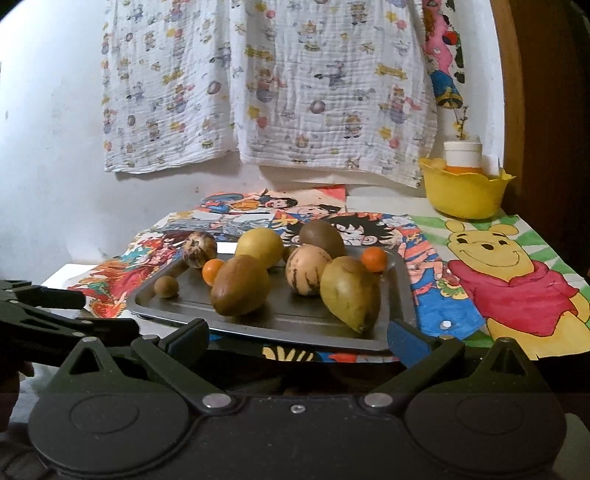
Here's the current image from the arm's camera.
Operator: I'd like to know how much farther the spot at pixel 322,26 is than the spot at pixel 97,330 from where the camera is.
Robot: about 33.8 cm
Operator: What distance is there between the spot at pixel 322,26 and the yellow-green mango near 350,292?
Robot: about 60.9 cm
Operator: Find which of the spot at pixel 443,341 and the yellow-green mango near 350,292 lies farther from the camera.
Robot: the yellow-green mango near 350,292
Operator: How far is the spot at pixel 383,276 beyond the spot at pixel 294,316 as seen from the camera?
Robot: about 5.4 cm
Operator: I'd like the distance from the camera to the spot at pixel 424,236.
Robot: about 38.4 cm
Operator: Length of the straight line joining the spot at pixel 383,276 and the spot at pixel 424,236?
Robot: about 12.1 cm
